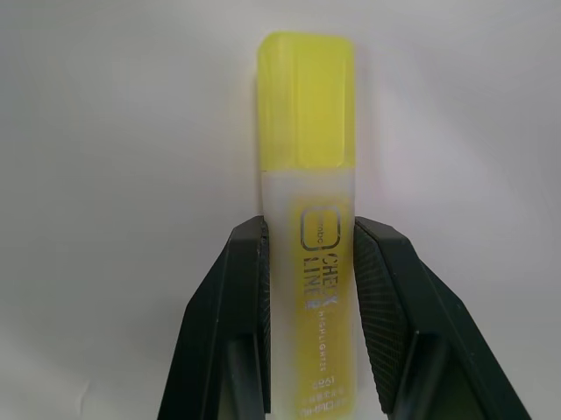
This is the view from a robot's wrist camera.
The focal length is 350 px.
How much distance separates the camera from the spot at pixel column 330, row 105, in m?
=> 0.084 metres
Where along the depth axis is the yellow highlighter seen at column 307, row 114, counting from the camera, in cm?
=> 8.3 centimetres
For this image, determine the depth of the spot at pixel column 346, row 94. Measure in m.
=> 0.085 metres
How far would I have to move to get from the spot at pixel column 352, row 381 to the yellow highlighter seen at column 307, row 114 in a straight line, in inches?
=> 2.9 inches
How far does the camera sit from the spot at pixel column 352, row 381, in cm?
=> 9.7 centimetres
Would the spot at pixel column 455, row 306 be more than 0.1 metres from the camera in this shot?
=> nope
